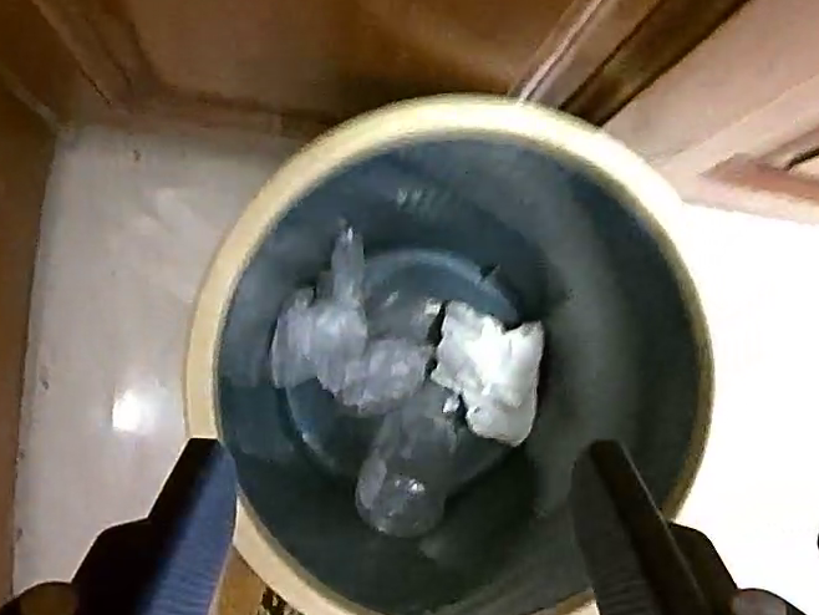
Q: Does a leftward nudge carry the trash bin at (697,345) away from the centre or toward the centre of the image?
A: toward the centre
Q: Once the photo is flipped left to right, which side of the frame holds the trash bin at (697,345), right or left?
A: left
